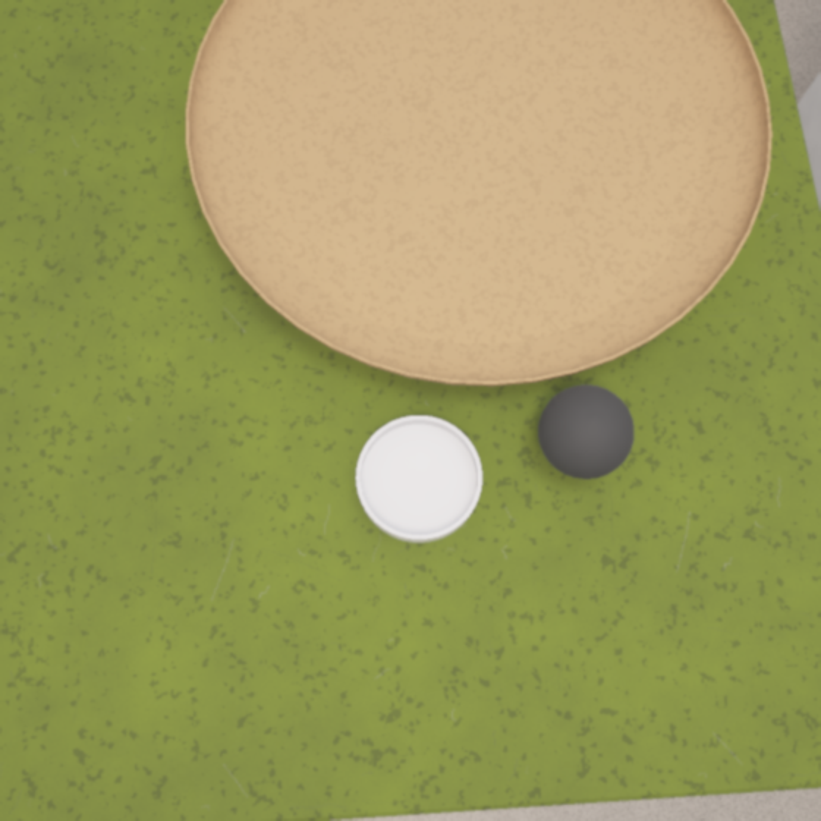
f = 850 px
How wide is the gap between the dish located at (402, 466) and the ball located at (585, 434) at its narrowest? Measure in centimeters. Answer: 3 cm.
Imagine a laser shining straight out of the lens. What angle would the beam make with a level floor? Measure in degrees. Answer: 74°.
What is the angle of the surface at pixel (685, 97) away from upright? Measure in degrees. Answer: 90°.
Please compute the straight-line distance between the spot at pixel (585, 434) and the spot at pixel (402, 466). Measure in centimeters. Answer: 8 cm.
